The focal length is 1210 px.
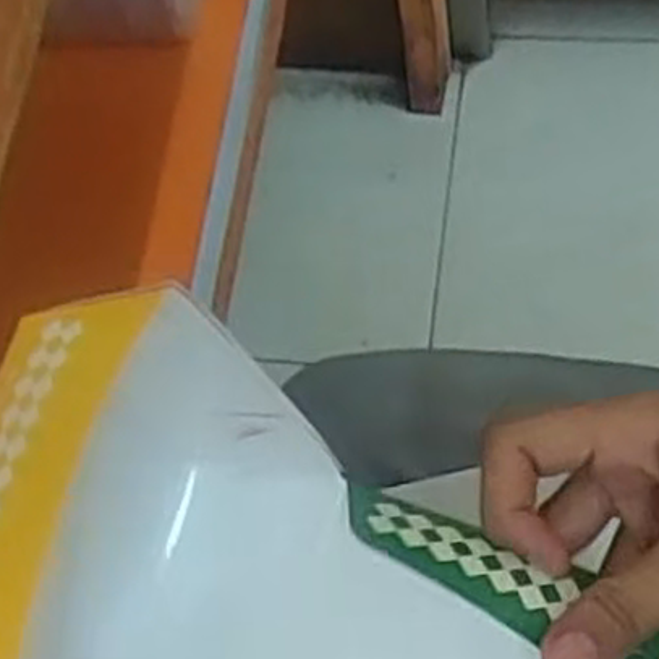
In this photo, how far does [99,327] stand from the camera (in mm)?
278

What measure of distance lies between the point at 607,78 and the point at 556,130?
3.14 inches

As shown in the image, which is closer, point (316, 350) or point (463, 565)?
point (463, 565)

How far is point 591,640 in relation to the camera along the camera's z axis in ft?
1.04

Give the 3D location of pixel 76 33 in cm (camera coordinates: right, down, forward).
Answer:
(-21.7, -25.4, 107.4)

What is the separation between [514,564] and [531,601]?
0.01 meters

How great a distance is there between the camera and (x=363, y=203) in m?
1.19

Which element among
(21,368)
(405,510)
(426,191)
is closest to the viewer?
(21,368)

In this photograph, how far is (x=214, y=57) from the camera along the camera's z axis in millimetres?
1130

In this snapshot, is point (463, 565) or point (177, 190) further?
point (177, 190)

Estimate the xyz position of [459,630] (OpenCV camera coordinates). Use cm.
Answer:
(3.8, 8.8, 35.1)

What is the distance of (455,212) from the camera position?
1.19m

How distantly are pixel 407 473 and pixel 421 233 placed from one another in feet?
2.27

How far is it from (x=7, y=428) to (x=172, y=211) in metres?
0.89

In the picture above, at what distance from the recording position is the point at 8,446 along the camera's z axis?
27.2 cm

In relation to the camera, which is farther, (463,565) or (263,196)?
(263,196)

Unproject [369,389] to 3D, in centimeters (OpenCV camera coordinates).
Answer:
(1.8, 2.7, 54.0)

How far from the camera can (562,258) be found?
1.16m

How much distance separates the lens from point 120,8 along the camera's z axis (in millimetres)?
1068

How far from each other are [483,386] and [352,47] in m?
0.78

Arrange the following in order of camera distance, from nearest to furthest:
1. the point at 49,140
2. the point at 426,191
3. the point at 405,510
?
the point at 405,510
the point at 49,140
the point at 426,191

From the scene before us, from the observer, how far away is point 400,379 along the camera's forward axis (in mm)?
547

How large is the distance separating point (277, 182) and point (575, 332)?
323mm
